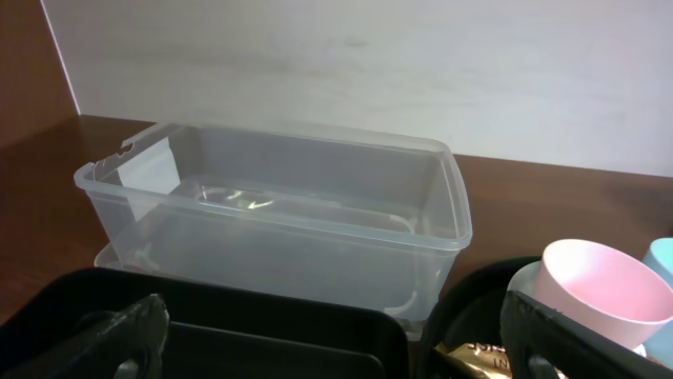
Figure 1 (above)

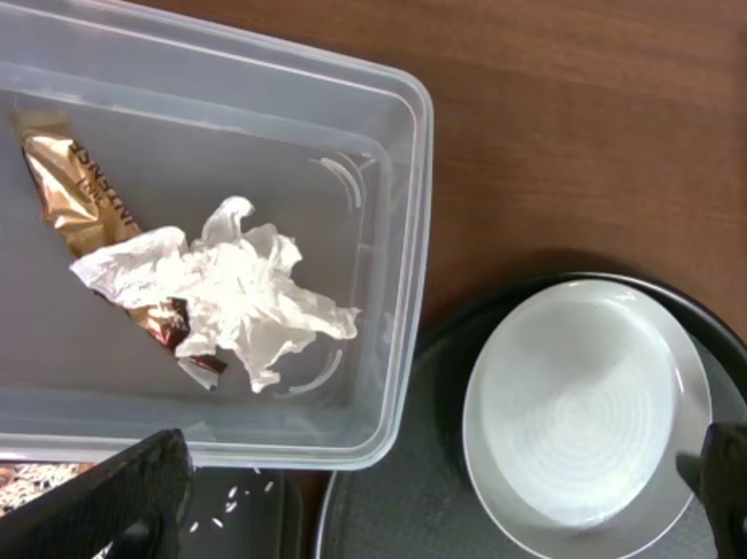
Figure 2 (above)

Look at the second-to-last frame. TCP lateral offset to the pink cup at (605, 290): right by 8 inches
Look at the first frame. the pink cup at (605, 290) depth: 10 inches
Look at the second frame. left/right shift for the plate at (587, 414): right by 4 inches
